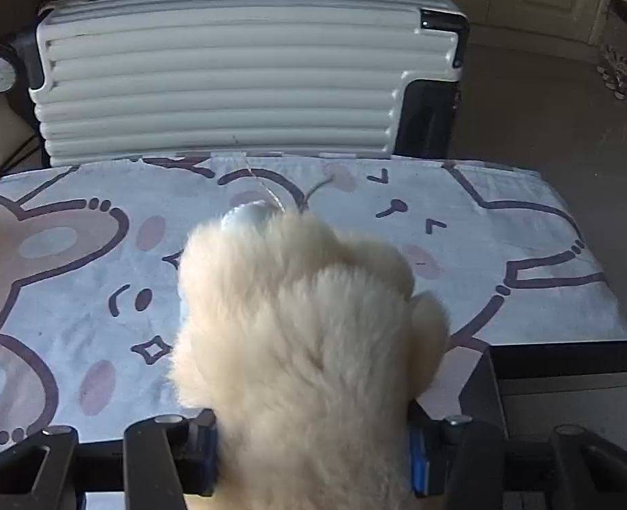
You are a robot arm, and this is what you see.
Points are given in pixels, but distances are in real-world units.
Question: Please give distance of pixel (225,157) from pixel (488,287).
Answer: The distance is about 312 millimeters.

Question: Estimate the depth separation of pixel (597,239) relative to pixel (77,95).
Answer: Looks like 283 millimeters.

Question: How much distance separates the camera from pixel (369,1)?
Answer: It's 481 millimeters away.

